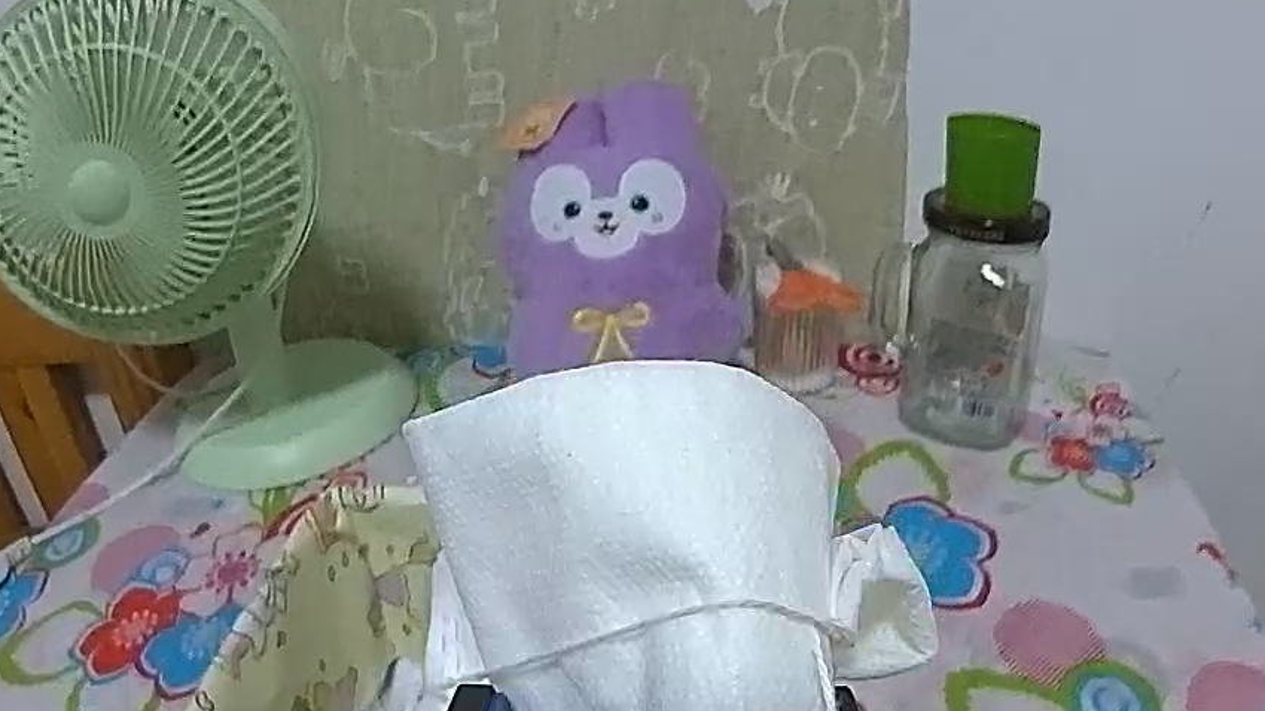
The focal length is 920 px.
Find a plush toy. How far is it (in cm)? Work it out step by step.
Pixel: (613, 217)
Edges: (501, 234), (723, 216)
Size in the image = √((723 − 501)² + (234 − 216)²) = 223 px
Actual size ≈ 13.4 cm
Depth = focal length × actual size ÷ size in the image = 920 × 13.4 ÷ 223 = 55.3 cm
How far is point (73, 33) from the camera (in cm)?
33.8
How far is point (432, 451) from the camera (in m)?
0.118
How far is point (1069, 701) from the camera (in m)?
0.359
